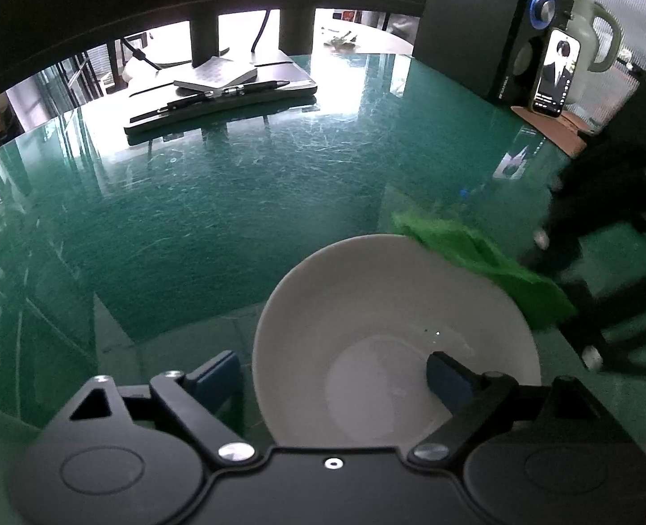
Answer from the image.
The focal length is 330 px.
Input: how far away is the spot at (257, 502) from the camera in this shot
Report lengths in cm.
Output: 4.4 centimetres
Input: how far apart the spot at (163, 117) and the spot at (216, 336)
Report lengths in cm.
Output: 25.2 centimetres
Input: What's the camera depth reading for the spot at (137, 98)? Report lengths in cm.
Output: 32.8 centimetres
Input: So is the spot at (237, 228) further from the camera than 50 centimetres, would you say? Return a boolean.
Output: false
